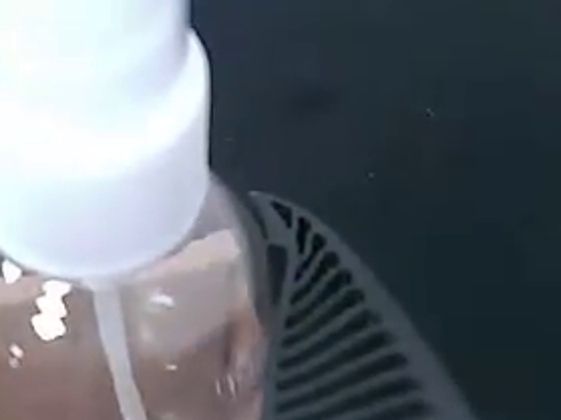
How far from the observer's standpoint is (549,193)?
22.0 cm

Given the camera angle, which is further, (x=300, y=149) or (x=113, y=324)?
(x=300, y=149)

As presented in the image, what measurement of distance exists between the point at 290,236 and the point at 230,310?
0.01 m

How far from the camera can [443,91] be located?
23.7cm

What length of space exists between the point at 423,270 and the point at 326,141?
0.132ft

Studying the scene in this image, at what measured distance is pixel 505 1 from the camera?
10.08 inches

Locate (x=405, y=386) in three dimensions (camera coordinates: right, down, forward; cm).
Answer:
(1.3, 1.8, 10.1)

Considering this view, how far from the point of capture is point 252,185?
0.714 ft

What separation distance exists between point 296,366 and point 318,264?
18mm

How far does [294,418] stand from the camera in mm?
97

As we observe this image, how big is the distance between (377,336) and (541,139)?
13.5 centimetres

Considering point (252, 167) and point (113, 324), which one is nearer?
point (113, 324)

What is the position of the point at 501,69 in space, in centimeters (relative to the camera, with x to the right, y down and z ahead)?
(5.6, -3.6, 24.2)

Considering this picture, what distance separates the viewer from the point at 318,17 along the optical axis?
0.827ft

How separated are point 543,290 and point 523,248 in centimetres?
1.1

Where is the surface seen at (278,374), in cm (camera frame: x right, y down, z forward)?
(0.0, 1.8, 10.2)

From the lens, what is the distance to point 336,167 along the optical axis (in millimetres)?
222

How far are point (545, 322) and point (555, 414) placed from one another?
0.02 meters

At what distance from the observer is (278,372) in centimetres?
10.2

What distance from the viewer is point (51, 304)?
0.346ft
